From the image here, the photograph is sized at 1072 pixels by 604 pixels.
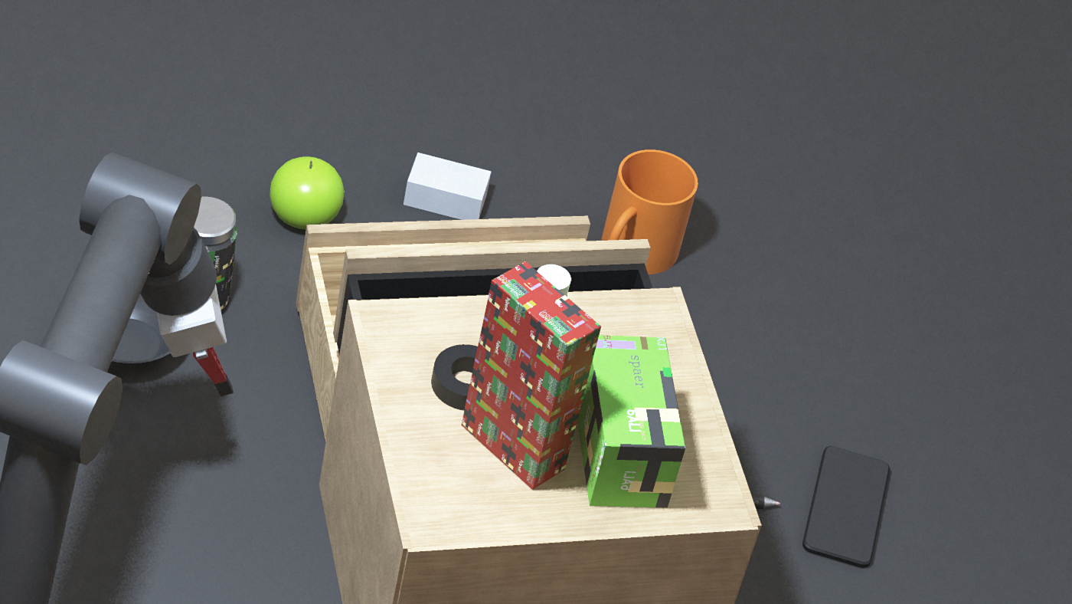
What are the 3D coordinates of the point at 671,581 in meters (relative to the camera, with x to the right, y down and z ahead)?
(0.118, 0.242, 2.278)

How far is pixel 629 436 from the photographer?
219.2 cm

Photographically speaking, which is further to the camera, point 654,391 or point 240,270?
point 240,270

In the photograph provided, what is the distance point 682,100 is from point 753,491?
590mm

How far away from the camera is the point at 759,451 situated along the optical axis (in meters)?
2.67

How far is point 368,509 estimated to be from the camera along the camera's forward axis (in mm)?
2307

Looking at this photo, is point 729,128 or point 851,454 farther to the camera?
point 729,128

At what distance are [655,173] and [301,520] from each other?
23.21 inches

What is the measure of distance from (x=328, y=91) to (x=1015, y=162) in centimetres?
80.1

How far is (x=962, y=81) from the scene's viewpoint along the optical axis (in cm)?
314.2

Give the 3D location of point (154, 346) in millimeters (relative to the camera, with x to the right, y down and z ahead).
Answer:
(-382, 45, 2628)

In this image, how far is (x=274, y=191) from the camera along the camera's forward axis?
275.0cm

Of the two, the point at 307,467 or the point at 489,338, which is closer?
the point at 489,338

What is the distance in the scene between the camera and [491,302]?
216.4 cm

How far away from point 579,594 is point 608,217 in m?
0.65

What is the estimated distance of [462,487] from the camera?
2.23 meters

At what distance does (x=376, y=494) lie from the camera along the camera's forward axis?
227.1 cm
